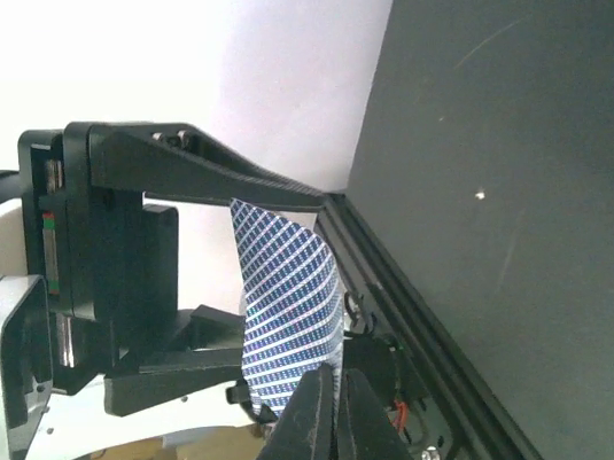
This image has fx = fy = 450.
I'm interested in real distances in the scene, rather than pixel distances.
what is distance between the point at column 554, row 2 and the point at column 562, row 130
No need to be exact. Straight line: 8 centimeters.
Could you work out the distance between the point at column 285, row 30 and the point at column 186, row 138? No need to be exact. Roughly 40 centimeters in a straight line.
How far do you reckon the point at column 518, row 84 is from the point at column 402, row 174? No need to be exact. That's roughly 16 centimeters.
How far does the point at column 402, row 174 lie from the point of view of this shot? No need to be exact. 44 centimeters, roughly.
